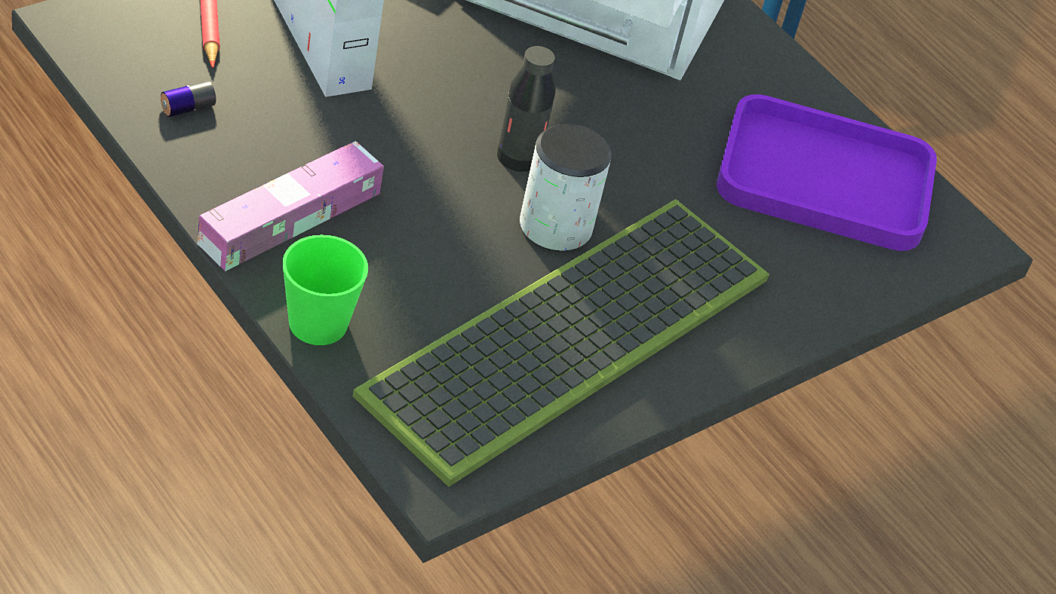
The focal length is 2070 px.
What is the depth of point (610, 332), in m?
1.966
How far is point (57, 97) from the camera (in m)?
3.385
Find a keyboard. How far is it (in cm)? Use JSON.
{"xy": [558, 341], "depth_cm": 194.7}
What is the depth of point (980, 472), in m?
3.137
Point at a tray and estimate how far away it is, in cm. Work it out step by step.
Pixel: (828, 172)
Endpoints: (726, 144), (930, 200)
Apparent size = √((930 - 726)² + (200 - 144)²) = 212 px
Physical size ≈ 22.0 cm
Depth = focal length · physical size / apparent size = 2070 · 22.0 / 212 = 214.8 cm
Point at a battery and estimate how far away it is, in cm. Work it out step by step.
Pixel: (188, 98)
Endpoints: (161, 105), (214, 92)
Apparent size = √((214 - 161)² + (105 - 92)²) = 55 px
Physical size ≈ 5.5 cm
Depth = focal length · physical size / apparent size = 2070 · 5.5 / 55 = 207.0 cm
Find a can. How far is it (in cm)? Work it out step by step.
Pixel: (565, 187)
Endpoints: (548, 249), (579, 125)
Apparent size = √((579 - 548)² + (249 - 125)²) = 128 px
Physical size ≈ 12.6 cm
Depth = focal length · physical size / apparent size = 2070 · 12.6 / 128 = 203.8 cm
